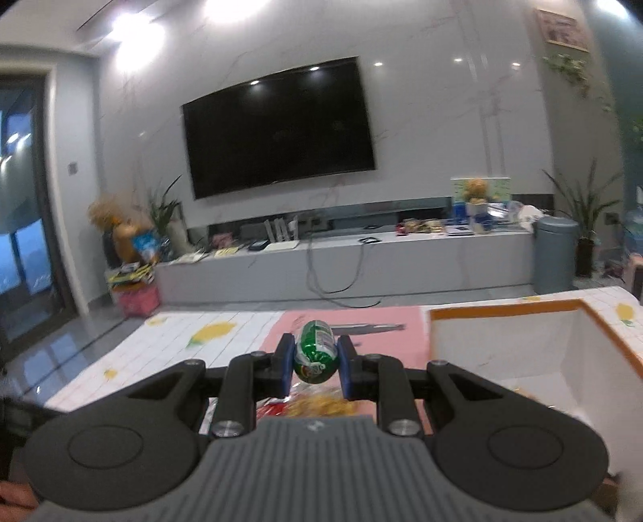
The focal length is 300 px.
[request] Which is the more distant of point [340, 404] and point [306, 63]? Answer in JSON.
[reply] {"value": "point [306, 63]"}
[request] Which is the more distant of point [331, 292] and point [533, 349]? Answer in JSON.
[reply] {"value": "point [331, 292]"}
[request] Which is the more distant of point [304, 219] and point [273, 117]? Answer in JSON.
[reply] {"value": "point [304, 219]"}
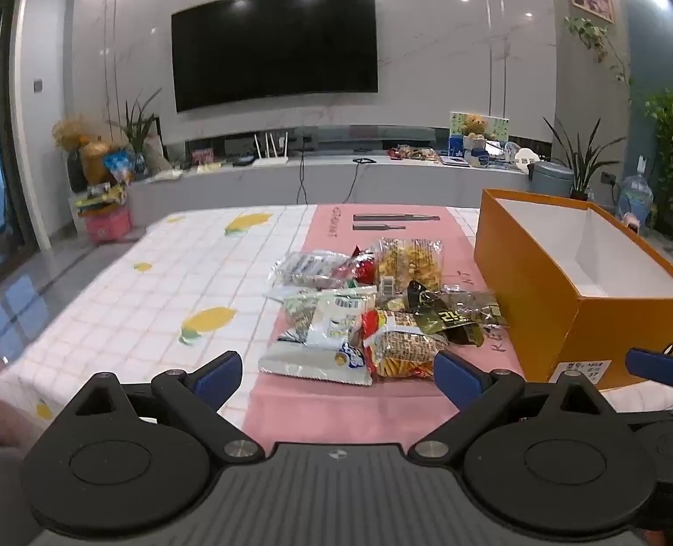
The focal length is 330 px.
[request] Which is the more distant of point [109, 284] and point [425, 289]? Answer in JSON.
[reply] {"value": "point [109, 284]"}
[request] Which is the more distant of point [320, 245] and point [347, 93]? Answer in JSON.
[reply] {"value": "point [347, 93]"}
